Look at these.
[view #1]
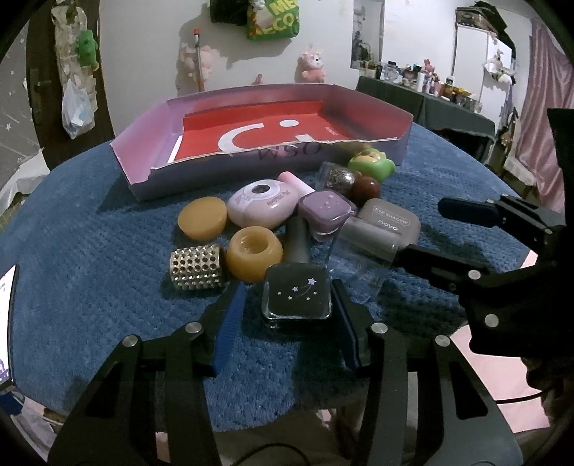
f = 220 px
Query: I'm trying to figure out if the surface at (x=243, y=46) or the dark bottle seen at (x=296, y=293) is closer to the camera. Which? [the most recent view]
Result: The dark bottle seen at (x=296, y=293).
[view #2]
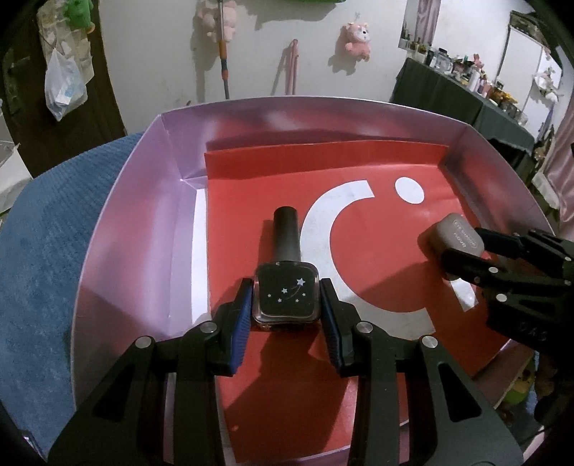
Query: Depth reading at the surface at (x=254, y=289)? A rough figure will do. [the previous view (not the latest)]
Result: Approx. 13 cm.
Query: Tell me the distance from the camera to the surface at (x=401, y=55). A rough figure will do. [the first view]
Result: Approx. 124 cm.
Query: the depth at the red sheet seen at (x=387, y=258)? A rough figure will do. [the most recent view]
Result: Approx. 14 cm.
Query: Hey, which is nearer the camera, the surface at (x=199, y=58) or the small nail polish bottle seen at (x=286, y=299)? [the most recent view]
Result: The small nail polish bottle seen at (x=286, y=299).
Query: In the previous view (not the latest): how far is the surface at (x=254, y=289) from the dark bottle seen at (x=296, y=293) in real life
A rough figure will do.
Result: Approx. 3 cm.
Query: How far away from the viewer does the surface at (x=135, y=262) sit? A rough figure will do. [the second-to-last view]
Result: Approx. 14 cm.
